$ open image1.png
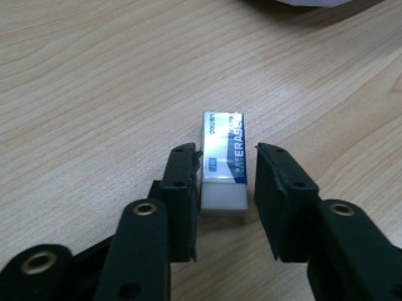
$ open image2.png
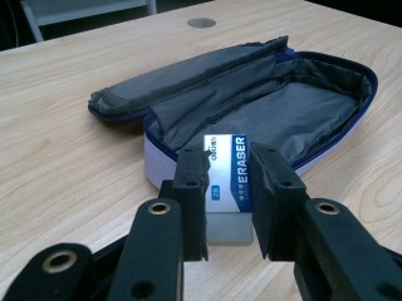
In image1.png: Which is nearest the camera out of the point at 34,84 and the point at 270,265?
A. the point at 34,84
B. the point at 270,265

B

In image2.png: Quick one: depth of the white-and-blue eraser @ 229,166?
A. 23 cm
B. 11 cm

B

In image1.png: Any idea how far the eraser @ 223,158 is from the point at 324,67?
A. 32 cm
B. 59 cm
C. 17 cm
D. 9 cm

D

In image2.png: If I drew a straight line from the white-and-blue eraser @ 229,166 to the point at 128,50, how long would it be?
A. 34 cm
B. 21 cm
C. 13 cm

A

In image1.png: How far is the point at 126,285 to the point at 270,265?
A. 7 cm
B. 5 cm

A

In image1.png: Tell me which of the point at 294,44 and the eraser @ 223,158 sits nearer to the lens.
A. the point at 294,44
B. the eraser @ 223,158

B

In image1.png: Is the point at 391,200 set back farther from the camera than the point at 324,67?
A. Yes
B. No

B

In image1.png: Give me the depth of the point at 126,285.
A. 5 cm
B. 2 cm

A

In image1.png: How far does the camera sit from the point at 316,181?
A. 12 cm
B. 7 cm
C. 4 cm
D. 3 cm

A

